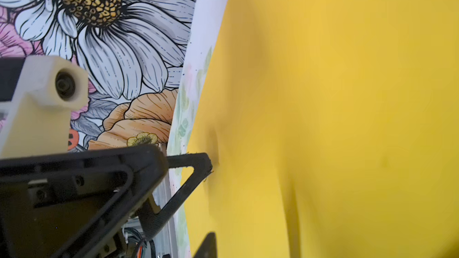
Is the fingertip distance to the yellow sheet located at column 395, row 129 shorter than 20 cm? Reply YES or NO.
YES.
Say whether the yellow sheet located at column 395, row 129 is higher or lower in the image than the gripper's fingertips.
Higher.
